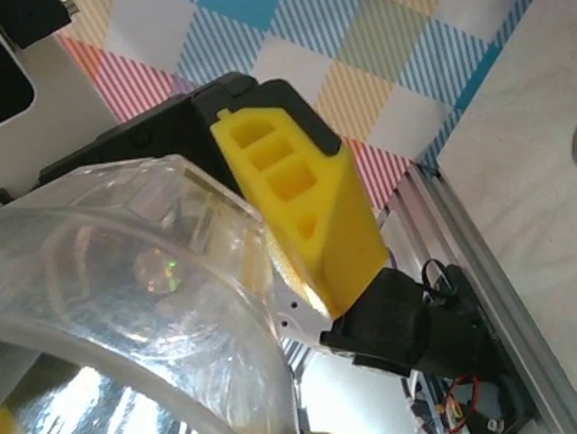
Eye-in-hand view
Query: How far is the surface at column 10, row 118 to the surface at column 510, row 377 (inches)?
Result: The distance is about 17.6 in.
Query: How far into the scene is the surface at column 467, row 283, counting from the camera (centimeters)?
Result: Maybe 57.2 cm.
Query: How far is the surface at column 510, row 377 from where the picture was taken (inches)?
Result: Around 18.7 in.
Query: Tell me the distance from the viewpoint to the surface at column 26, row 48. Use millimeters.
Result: It's 157 mm away.
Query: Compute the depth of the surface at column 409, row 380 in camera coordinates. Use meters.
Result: Estimated at 0.620 m.
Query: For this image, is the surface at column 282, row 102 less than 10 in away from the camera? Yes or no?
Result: yes
